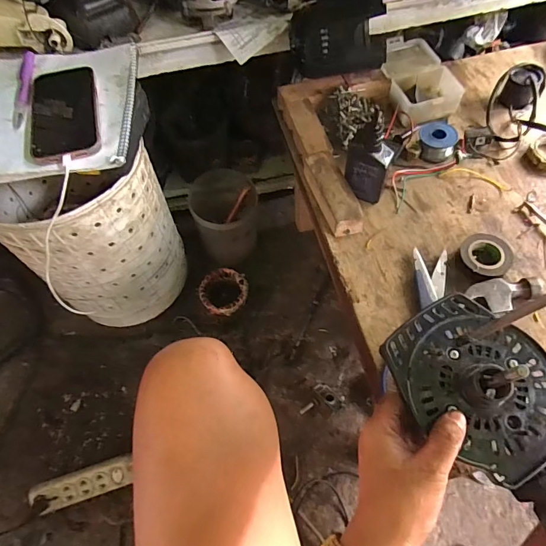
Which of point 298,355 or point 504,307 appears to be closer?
point 504,307

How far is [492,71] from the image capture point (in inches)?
26.89

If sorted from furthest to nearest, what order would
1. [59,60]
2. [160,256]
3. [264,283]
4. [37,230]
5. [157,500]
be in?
[264,283] > [160,256] > [59,60] > [37,230] > [157,500]

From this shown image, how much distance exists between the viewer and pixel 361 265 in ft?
1.689

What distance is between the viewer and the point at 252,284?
891mm

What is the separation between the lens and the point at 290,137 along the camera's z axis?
24.66 inches

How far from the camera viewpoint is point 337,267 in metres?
0.514

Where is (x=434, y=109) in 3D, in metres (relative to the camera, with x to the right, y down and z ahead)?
(0.247, -0.249, 0.612)

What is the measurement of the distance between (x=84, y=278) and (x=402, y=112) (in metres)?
0.551

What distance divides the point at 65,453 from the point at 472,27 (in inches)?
45.29

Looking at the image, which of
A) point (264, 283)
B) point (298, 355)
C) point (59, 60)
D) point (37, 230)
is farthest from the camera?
point (264, 283)

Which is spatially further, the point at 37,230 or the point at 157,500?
the point at 37,230

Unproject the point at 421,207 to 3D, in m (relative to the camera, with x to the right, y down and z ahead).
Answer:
(0.204, -0.090, 0.553)

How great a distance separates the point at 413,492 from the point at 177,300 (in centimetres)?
66.4

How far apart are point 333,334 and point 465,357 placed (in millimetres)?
498

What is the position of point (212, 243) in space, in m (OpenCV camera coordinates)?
(-0.125, -0.060, 0.829)

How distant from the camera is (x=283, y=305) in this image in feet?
2.819

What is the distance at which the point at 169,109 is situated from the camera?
896 mm

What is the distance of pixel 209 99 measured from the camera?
2.975 feet

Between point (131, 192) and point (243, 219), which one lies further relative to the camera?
point (243, 219)

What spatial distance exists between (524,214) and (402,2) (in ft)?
1.316

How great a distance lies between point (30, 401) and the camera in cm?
76.4

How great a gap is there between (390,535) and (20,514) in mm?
725
